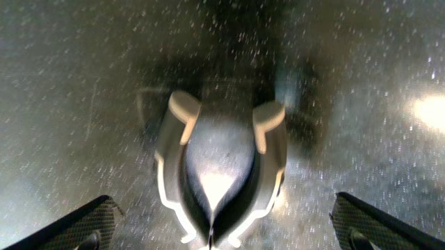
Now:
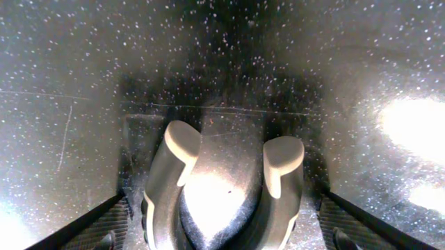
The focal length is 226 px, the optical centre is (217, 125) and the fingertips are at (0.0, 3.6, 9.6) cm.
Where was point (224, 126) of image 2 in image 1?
[219, 96]
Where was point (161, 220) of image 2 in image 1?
[170, 174]
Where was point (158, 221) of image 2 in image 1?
[167, 175]
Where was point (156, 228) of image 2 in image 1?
[166, 182]
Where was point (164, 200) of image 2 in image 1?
[172, 157]
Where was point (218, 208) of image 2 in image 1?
[219, 170]
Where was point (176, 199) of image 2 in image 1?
[181, 155]
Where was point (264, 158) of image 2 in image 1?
[253, 121]
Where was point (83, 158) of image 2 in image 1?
[105, 128]
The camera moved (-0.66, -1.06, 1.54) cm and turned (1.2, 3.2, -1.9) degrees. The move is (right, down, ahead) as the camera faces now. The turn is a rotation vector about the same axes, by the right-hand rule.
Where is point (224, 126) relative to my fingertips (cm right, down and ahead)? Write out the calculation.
Same point in image 1: (219, 96)
Lens distortion: small
With the camera's turn undone = (219, 96) rotated by (-1.2, -3.2, 1.9) degrees = (207, 101)
Parallax in y = 101 − 126 = -25 px
Pixels from centre = 101 − 125 = -24 px
Depth = (focal length × move down − pixels from centre × move ahead) ÷ parallax = (226 × (-1.06) − (-24) × 1.54) ÷ (-25) = (-239.56 − (-36.96)) ÷ (-25) = -202.6 ÷ (-25) = 8.1 cm
Right of the camera = (x − centre x) × depth ÷ focal length = (224 − 217) × 8.1 ÷ 226 = 0.3 cm
Down from the camera = (y − centre y) × depth ÷ focal length = (126 − 125) × 8.1 ÷ 226 = 0.0 cm
Offset = (right, down, depth) − fingertips = (0.3, 0.0, 8.1) − (0.0, 3.6, 9.6) = (0.3, -3.6, -1.5) cm
Between the fingers? no
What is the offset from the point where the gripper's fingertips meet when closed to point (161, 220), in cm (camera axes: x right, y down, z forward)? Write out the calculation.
Same point in image 1: (170, 174)
Lens distortion: small
With the camera's turn undone = (170, 174) rotated by (-1.2, -3.2, 1.9) degrees = (155, 178)
Parallax in y = 178 − 220 = -42 px
Pixels from centre = 178 − 125 = 53 px
Depth = (focal length × move down − pixels from centre × move ahead) ÷ parallax = (226 × (-1.06) − 53 × 1.54) ÷ (-42) = (-239.56 − 81.62) ÷ (-42) = -321.18 ÷ (-42) = 7.6 cm
Right of the camera = (x − centre x) × depth ÷ focal length = (161 − 217) × 7.6 ÷ 226 = -1.9 cm
Down from the camera = (y − centre y) × depth ÷ focal length = (220 − 125) × 7.6 ÷ 226 = 3.2 cm
Offset = (right, down, depth) − fingertips = (-1.9, 3.2, 7.6) − (0.0, 3.6, 9.6) = (-1.9, -0.4, -2.0) cm
Between the fingers? maybe
